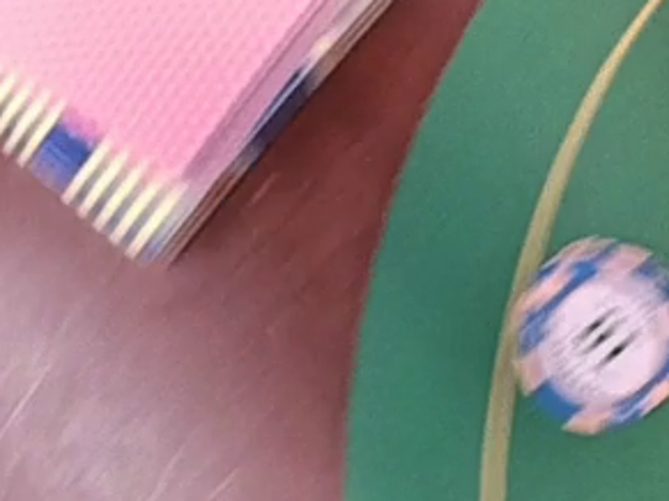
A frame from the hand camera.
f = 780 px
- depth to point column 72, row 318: 18.8 cm.
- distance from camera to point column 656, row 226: 18.3 cm.
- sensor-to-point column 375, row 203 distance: 18.8 cm.
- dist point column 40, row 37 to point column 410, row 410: 12.0 cm.
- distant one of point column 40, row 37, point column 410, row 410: Point column 410, row 410.
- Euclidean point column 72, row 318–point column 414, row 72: 10.4 cm.
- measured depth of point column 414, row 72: 19.0 cm.
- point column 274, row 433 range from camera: 18.4 cm.
